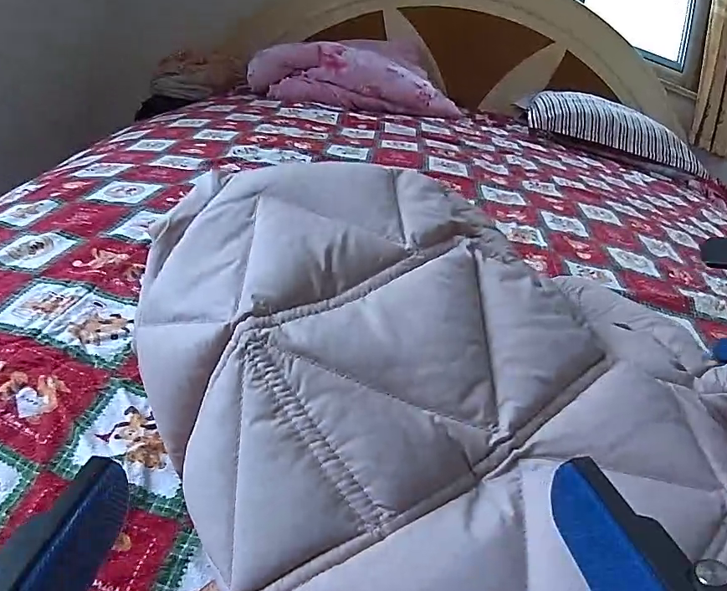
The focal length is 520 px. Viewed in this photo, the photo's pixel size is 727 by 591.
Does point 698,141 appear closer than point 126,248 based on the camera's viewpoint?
No

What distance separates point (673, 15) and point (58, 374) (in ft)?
7.356

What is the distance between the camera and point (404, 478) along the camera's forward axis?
0.131m

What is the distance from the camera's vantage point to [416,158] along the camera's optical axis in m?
0.910

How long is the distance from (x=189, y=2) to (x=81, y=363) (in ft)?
5.822

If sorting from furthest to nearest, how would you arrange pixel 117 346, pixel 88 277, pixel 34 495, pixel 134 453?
pixel 88 277 > pixel 117 346 > pixel 134 453 > pixel 34 495

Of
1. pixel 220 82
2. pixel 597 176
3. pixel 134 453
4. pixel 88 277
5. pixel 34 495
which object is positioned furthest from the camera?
pixel 220 82

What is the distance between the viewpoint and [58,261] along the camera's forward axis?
42.5cm

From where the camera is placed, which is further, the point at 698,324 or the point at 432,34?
the point at 432,34

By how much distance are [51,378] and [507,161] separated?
3.249 feet

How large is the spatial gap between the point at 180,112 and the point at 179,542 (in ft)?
3.616

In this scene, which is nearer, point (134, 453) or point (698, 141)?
point (134, 453)

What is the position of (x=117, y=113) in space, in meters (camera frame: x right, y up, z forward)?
(-0.970, 0.735, 1.792)

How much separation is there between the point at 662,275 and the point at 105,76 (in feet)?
6.432

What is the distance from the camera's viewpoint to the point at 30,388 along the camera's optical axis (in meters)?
0.277

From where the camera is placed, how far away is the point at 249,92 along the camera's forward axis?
1.383 metres

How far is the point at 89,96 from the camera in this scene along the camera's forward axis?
162.3 centimetres

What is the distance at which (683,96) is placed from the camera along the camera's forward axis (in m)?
1.584

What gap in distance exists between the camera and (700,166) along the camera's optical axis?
1323 mm

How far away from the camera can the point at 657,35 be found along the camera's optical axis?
1.602 metres

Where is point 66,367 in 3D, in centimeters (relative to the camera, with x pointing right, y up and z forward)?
(-20.1, -4.8, 30.5)

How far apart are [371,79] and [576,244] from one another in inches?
32.31

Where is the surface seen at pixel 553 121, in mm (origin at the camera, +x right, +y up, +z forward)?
(557, 505, 1369)
